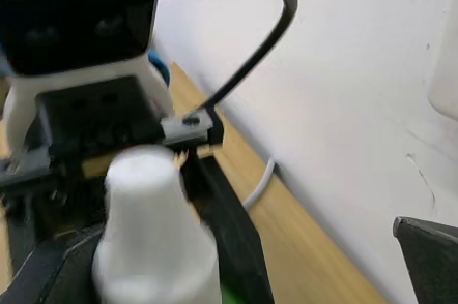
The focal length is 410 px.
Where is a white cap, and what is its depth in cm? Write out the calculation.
Position in the image: (156, 256)
Endpoints: (94, 259), (216, 248)
Apparent span = √((216 - 94)² + (259 - 248)²) = 122 px
True span ≈ 2.5 cm
Distance = focal length · true span / apparent span = 410 · 2.5 / 122 = 8.4 cm
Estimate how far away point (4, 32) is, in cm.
10.1
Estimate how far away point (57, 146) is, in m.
0.124
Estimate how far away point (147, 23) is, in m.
0.117
